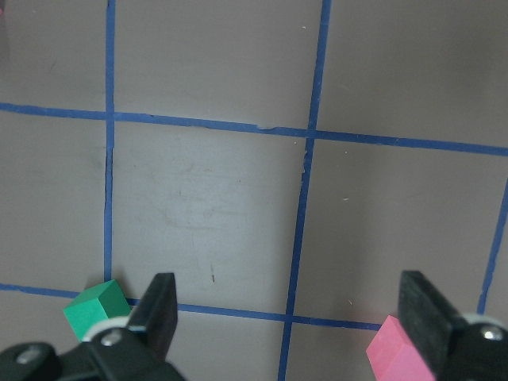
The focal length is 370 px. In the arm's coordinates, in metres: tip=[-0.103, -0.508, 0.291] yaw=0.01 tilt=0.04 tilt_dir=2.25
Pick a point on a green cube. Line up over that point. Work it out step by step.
Green cube: pixel (101, 302)
Spot straight below the gripper: (281, 179)
Offset right in the picture: about -0.207 m
Offset up in the picture: about -0.133 m
Picture right, in the arm's axes = (cos(yaw), sin(yaw)) = (cos(0.01), sin(0.01)) = (1.000, 0.010)
Picture up, in the arm's axes = (-sin(yaw), cos(yaw)) = (-0.010, 1.000)
Move = offset right * picture right + offset up * picture up = -0.207 * (1.000, 0.010) + (-0.133) * (-0.010, 1.000) = (-0.206, -0.135) m
Target = tip + move = (-0.103, -0.508) + (-0.206, -0.135) = (-0.309, -0.643) m
Distance to move = sqrt((-0.206)^2 + (-0.135)^2) = 0.246 m
Lined up already (within 0.02 m)? 0.246 >= 0.02, so no
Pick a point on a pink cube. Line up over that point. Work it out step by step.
Pink cube: pixel (395, 360)
Spot straight below the gripper: (281, 179)
Offset right in the picture: about 0.123 m
Offset up in the picture: about -0.191 m
Picture right, in the arm's axes = (cos(yaw), sin(yaw)) = (cos(0.01), sin(0.01)) = (1.000, 0.010)
Picture up, in the arm's axes = (-sin(yaw), cos(yaw)) = (-0.010, 1.000)
Move = offset right * picture right + offset up * picture up = 0.123 * (1.000, 0.010) + (-0.191) * (-0.010, 1.000) = (0.125, -0.190) m
Target = tip + move = (-0.103, -0.508) + (0.125, -0.190) = (0.022, -0.698) m
Distance to move = sqrt(0.125^2 + (-0.190)^2) = 0.227 m
Lined up already (within 0.02 m)? 0.227 >= 0.02, so no
